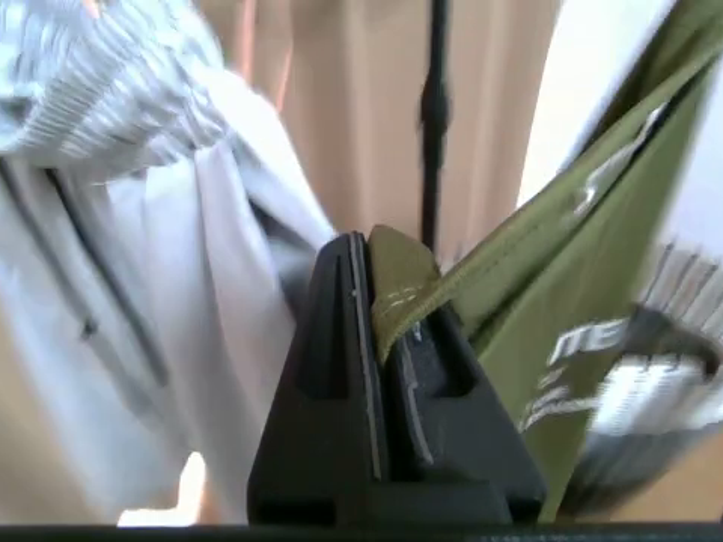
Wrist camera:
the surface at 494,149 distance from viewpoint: 108 cm
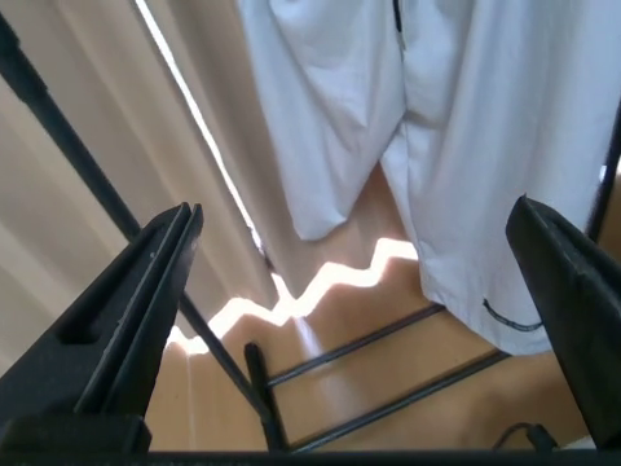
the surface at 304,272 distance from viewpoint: 97 cm
